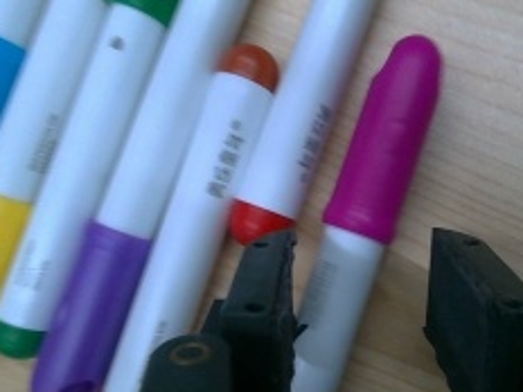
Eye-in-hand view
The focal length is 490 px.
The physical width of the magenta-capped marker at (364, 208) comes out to 15 mm.
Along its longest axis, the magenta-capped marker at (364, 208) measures 44 mm.
